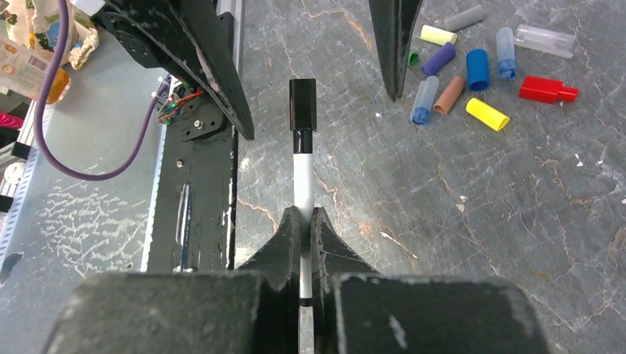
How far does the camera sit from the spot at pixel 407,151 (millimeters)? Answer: roughly 268 millimeters
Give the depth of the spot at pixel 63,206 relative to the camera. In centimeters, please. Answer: roughly 49 centimeters
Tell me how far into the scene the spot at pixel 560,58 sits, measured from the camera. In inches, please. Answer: roughly 9 inches
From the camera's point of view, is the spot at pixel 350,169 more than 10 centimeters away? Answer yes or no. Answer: yes
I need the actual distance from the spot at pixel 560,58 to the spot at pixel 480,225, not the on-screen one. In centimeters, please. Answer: roughly 14 centimeters
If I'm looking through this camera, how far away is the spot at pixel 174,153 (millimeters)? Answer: roughly 405 millimeters
